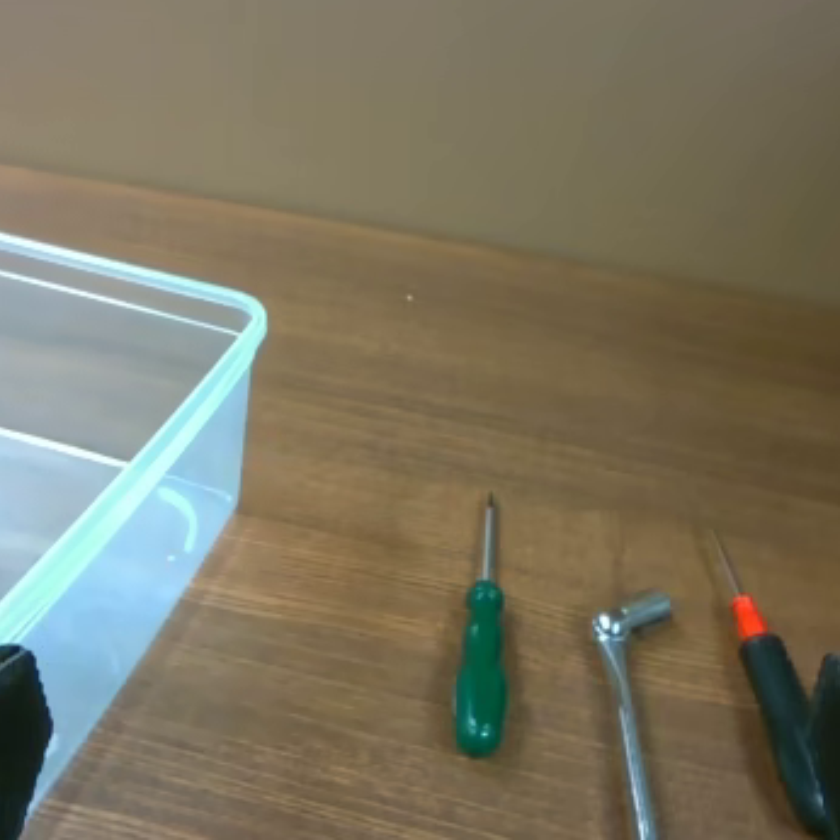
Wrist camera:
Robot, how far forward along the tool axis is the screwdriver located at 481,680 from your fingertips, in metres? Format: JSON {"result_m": 0.140}
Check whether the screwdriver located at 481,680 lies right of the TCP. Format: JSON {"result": true}
